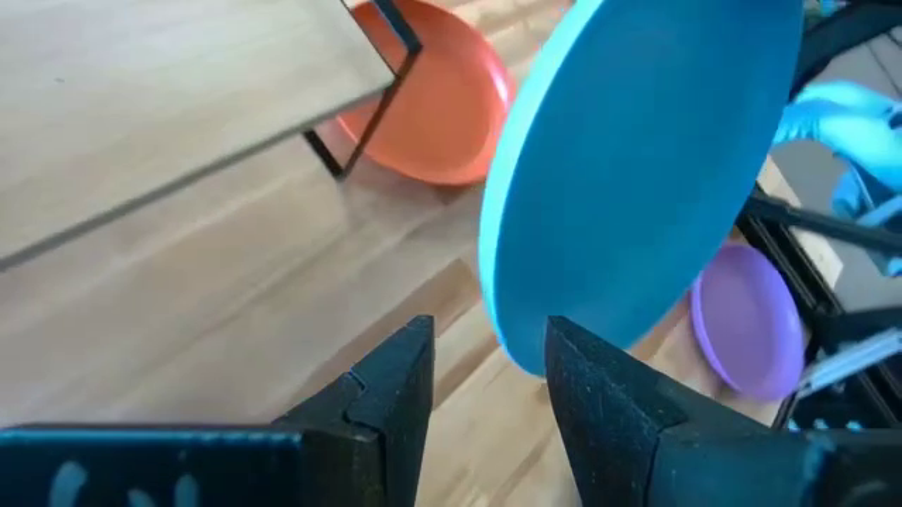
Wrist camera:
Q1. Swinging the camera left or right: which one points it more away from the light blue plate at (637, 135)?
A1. left

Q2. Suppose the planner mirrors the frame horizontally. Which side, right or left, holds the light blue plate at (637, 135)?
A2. left

